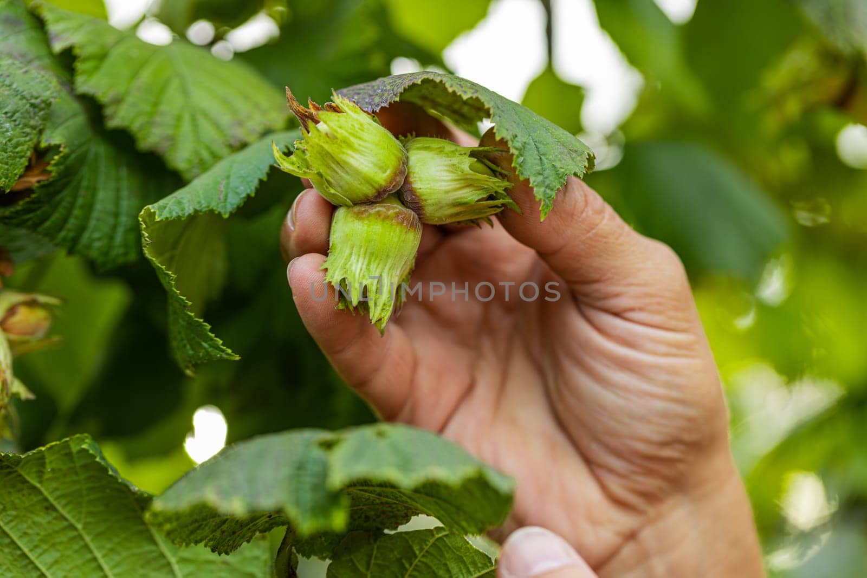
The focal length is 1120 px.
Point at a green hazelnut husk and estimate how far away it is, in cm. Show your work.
Position in the image: (373, 255)
Edge pixels: (371, 322), (381, 200)
Span in pixels = √((381 − 371)² + (322 − 200)²) = 122 px
Actual span ≈ 3.0 cm
Distance from the camera = focal length × actual span / span in pixels = 1120 × 3.0 / 122 = 27.5 cm
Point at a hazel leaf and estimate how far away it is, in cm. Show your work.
Position in the image: (507, 119)
Edge pixels: (339, 90), (590, 170)
Span in pixels = √((590 − 339)² + (170 − 90)²) = 263 px
Actual span ≈ 6.5 cm
Distance from the camera = focal length × actual span / span in pixels = 1120 × 6.5 / 263 = 27.7 cm
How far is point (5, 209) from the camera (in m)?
0.31
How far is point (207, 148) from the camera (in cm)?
33.0
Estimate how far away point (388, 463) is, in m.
0.22
